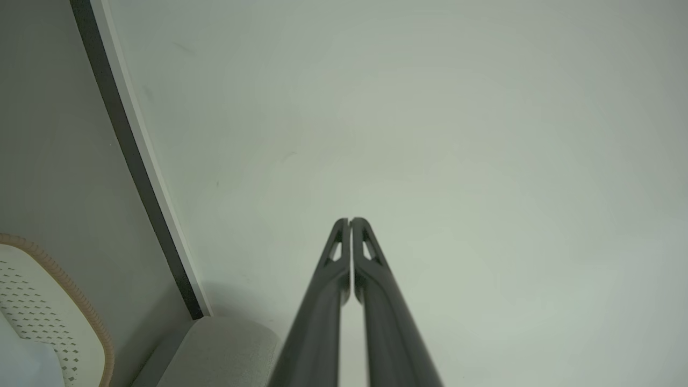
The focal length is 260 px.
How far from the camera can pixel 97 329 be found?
35.1 cm

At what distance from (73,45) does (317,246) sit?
634 mm

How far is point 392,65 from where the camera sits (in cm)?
49.0

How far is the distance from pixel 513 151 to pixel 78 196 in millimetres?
876

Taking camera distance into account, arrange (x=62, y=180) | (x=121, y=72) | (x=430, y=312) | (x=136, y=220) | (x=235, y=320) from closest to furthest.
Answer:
(x=62, y=180), (x=121, y=72), (x=136, y=220), (x=235, y=320), (x=430, y=312)

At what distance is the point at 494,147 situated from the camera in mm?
562

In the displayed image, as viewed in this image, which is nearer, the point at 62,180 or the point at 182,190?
the point at 62,180

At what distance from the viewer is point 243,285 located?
0.768 meters

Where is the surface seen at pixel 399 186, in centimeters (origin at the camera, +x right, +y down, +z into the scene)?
(12.6, -3.9, 60.9)

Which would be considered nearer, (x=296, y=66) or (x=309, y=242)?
(x=296, y=66)

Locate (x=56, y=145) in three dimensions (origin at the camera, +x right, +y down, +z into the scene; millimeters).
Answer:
(-499, -99, 428)

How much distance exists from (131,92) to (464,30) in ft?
2.135

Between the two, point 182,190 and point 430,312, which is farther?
point 430,312

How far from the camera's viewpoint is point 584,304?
771 millimetres

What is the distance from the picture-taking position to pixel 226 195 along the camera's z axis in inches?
24.66

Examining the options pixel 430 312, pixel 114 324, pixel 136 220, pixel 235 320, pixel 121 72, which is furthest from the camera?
pixel 430 312

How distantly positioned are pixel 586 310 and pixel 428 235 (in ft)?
1.968

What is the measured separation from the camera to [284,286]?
0.766 m

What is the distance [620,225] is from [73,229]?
1.214 meters

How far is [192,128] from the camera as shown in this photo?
0.552m

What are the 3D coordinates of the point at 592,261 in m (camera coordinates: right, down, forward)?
(0.680, 0.161, 0.697)

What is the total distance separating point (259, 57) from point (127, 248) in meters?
0.515

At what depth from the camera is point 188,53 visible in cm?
48.3
